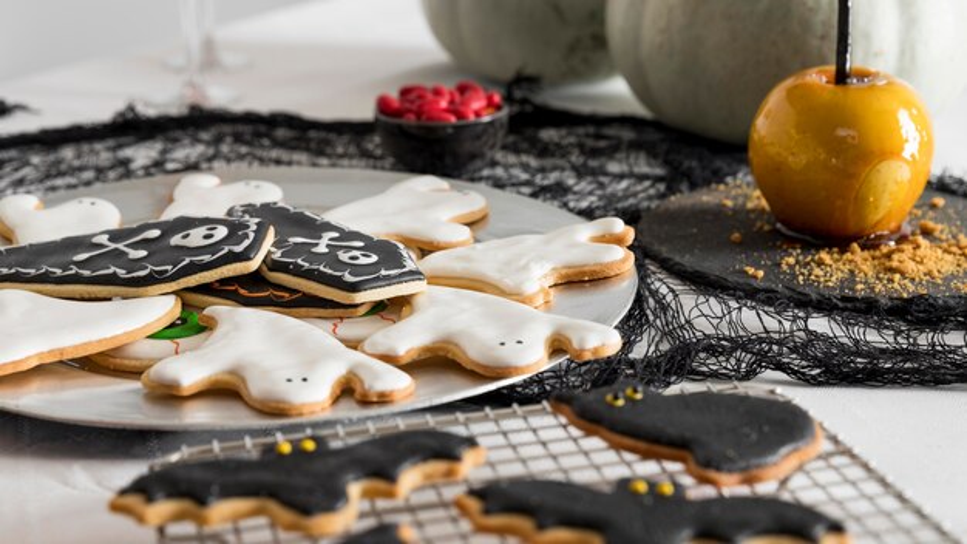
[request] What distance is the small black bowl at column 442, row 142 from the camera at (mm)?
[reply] Roughly 987 mm
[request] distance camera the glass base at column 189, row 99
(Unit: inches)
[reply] Roughly 44.9 in
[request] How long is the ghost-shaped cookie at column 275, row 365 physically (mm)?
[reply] Roughly 94 mm
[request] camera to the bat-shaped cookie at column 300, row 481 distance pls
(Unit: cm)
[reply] Roughly 63.4 cm
